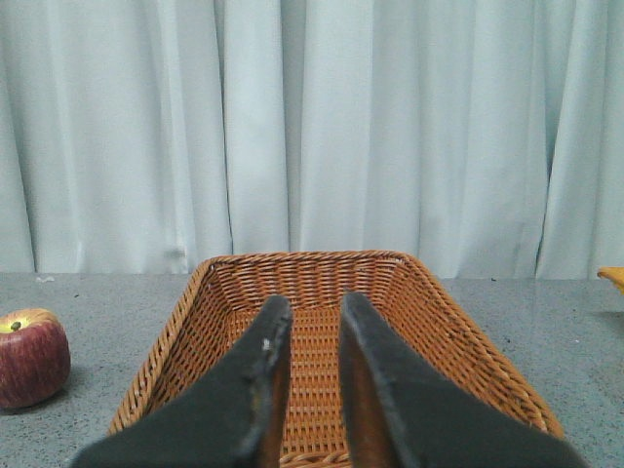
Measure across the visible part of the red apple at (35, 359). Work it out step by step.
True size: about 7.5 cm
Endpoints: (35, 308), (35, 405)
Size in the image = 405 - 308 = 97 px
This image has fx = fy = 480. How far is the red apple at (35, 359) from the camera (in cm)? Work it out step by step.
Depth = focal length * true size / size in the image = 480 * 7.5 / 97 = 37.1 cm
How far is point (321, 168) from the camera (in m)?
0.648
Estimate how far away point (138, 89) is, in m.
0.629
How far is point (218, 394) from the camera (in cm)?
6.8
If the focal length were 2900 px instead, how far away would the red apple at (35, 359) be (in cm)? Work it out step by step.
Depth = focal length * true size / size in the image = 2900 * 7.5 / 97 = 224.2 cm
